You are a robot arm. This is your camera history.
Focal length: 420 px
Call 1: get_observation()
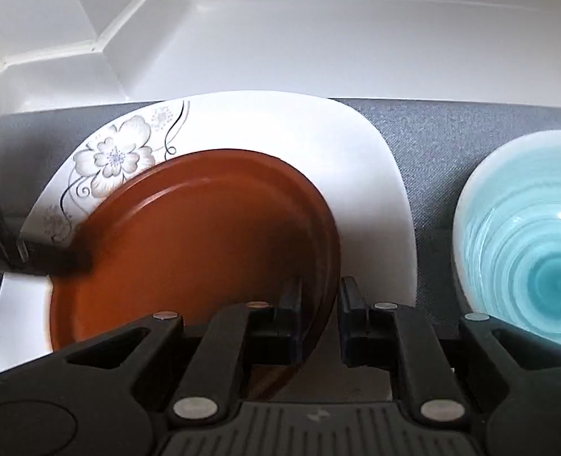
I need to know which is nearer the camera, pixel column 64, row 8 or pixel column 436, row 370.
Pixel column 436, row 370 is closer to the camera.

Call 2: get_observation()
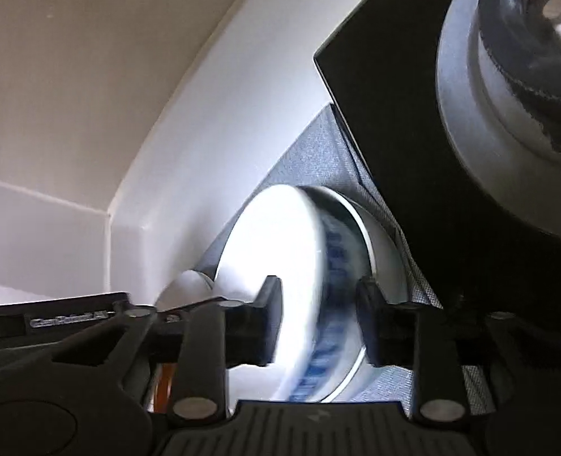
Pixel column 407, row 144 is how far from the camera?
It's about 22.7 cm away.

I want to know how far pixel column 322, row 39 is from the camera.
Roughly 31.7 cm from the viewpoint.

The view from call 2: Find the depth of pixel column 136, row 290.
It's roughly 50.6 cm from the lens.

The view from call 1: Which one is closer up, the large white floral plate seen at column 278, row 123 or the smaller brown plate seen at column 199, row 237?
I'd say the smaller brown plate.

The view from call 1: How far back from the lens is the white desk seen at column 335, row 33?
Its depth is about 30.6 cm.

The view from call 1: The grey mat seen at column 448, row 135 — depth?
It's roughly 22.6 cm from the lens.

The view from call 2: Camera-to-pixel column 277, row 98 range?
I'd say 35.3 cm.

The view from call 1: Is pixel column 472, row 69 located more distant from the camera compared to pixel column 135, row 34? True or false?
False

